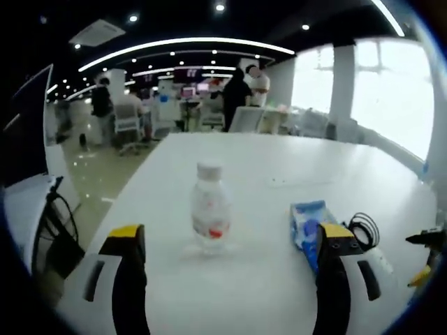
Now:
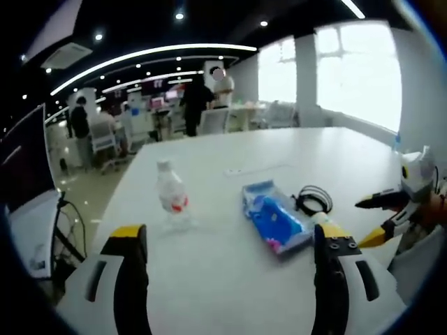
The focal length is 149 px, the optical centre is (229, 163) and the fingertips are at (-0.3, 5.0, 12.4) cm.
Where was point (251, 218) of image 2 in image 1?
[303, 249]
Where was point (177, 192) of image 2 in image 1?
[221, 213]
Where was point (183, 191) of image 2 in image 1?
[228, 214]
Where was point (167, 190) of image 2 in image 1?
[202, 204]
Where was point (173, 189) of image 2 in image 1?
[211, 202]
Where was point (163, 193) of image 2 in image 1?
[197, 212]
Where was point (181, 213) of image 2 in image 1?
[221, 238]
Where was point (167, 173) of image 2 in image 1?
[211, 183]
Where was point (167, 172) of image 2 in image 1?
[212, 183]
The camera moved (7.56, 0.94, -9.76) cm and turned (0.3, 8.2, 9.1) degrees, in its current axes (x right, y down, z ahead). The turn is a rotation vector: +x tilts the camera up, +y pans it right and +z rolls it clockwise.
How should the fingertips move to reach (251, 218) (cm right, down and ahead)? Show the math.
Match in image 1: (303, 249)
Lens distortion: too large to triangulate
Depth by eye ≈ 31.3 cm
Right of the camera ≈ 5.0 cm
Down from the camera ≈ 12.2 cm
From the fingertips = (right, down, depth) - fingertips = (5.0, 12.2, 31.3) - (-0.3, 5.0, 12.4) = (5.3, 7.2, 18.9) cm
Is that point where the fingertips would close? no
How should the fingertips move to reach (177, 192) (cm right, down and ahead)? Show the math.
Match in image 1: (221, 213)
Lens distortion: too large to triangulate
Depth by eye ≈ 27.0 cm
Right of the camera ≈ -10.0 cm
Down from the camera ≈ 5.5 cm
From the fingertips = (right, down, depth) - fingertips = (-10.0, 5.5, 27.0) - (-0.3, 5.0, 12.4) = (-9.7, 0.5, 14.6) cm
Is that point where the fingertips would close? no
